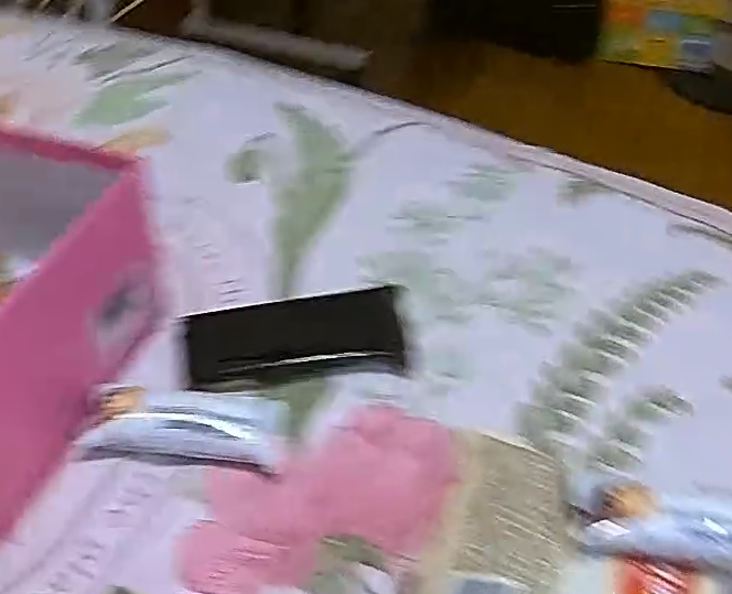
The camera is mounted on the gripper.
**camera to the small silver packet at 180,431 distance pls
(Unit: centimeters) Just the number.**
38.9

**Point to a pink box, then give the depth in centimeters.**
14,431, 35.4 cm

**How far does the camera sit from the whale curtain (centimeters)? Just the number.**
Can't see any whale curtain.

**What's the straight distance from the spot at pixel 119,100 over to the spot at pixel 498,470 (centimeters)? Just the number.**
45.4

